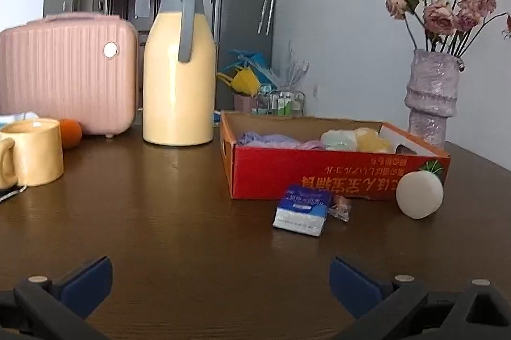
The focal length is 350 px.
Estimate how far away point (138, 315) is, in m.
0.235
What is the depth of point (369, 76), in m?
1.425
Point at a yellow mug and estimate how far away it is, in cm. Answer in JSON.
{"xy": [26, 157], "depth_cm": 41.4}
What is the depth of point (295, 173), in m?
0.421
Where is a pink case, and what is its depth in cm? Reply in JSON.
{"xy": [52, 68], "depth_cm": 59.3}
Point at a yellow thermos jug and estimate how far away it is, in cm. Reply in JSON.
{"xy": [181, 55], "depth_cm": 56.7}
